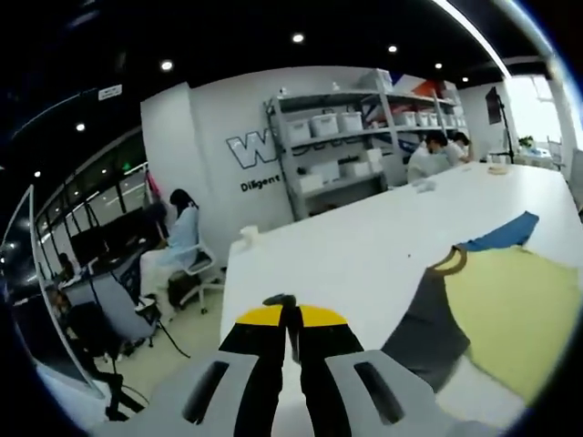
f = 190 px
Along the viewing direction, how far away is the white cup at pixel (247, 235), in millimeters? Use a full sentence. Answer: The distance from the camera to the white cup at pixel (247, 235) comes out to 750mm.
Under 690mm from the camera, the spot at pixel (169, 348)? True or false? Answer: False.
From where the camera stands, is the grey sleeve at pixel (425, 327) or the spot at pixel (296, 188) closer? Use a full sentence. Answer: Between the grey sleeve at pixel (425, 327) and the spot at pixel (296, 188), the one closer to the camera is the grey sleeve at pixel (425, 327).
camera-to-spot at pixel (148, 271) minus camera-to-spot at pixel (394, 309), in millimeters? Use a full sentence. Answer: Seen from the camera, the spot at pixel (148, 271) lies further off than the spot at pixel (394, 309) by about 1021mm.
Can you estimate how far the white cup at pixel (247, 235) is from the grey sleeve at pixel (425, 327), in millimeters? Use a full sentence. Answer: The real-world distance between the grey sleeve at pixel (425, 327) and the white cup at pixel (247, 235) is approximately 671mm.
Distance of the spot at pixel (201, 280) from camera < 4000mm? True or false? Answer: True.
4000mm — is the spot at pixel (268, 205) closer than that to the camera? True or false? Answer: True.
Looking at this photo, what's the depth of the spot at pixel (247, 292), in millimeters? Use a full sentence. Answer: The spot at pixel (247, 292) has a depth from the camera of 478mm.
